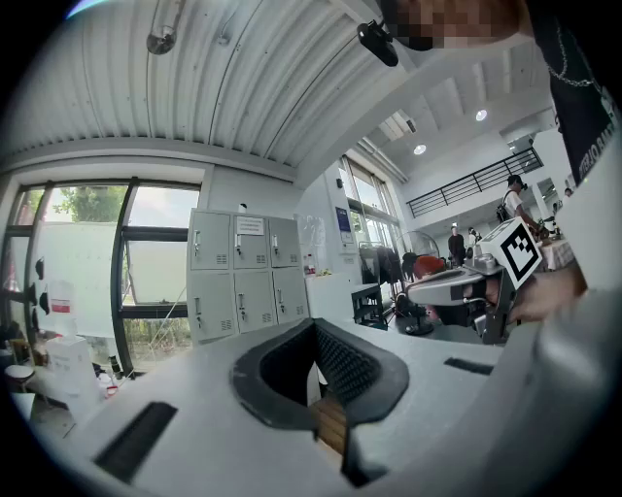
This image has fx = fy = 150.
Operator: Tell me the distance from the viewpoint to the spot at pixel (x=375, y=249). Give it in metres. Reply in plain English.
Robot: Relative to the camera, the spot at pixel (x=375, y=249) sits at a depth of 2.49 m.
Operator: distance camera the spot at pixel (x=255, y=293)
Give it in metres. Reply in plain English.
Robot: The distance from the camera to the spot at pixel (x=255, y=293) is 1.01 m.
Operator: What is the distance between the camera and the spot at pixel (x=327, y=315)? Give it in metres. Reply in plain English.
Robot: The picture puts the spot at pixel (x=327, y=315) at a depth of 1.26 m.
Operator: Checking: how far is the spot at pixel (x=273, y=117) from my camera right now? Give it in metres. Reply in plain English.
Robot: The spot at pixel (x=273, y=117) has a depth from the camera of 1.29 m.
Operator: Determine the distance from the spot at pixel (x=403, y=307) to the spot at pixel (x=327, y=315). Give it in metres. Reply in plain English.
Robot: The real-world distance between the spot at pixel (x=403, y=307) and the spot at pixel (x=327, y=315) is approximately 1.83 m.
